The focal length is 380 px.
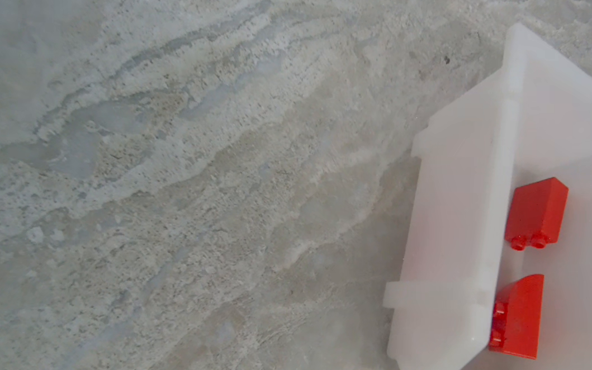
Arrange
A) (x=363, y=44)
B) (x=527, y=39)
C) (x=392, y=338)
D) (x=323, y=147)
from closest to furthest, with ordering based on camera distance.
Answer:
(x=527, y=39) < (x=392, y=338) < (x=323, y=147) < (x=363, y=44)

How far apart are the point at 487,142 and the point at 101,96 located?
17.8cm

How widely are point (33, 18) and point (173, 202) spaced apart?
0.092 m

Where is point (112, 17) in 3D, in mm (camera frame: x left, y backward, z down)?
(84, -206, -71)

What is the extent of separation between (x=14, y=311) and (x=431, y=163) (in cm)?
21.1

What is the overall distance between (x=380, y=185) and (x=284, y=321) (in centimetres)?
9.6

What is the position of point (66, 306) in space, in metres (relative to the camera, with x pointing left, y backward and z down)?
(0.096, -0.170, 0.050)

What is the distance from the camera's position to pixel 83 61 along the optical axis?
197mm

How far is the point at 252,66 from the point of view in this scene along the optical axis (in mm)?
222

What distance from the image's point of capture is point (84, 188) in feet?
0.604

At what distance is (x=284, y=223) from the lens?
0.676ft

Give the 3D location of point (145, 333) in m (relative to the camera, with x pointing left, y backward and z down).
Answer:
(0.067, -0.175, 0.064)

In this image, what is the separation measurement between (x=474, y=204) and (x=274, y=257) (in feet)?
0.338

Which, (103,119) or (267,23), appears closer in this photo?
(103,119)

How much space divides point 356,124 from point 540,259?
0.150 m

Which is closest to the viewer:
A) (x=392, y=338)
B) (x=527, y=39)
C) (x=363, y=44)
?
(x=527, y=39)

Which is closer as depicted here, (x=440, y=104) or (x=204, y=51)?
(x=204, y=51)

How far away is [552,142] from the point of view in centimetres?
22.8

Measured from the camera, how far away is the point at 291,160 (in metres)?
0.215

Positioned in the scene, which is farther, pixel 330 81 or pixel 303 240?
pixel 330 81

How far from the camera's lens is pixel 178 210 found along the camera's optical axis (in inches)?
7.58

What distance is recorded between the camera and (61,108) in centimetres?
19.0

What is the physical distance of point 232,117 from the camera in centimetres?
21.1
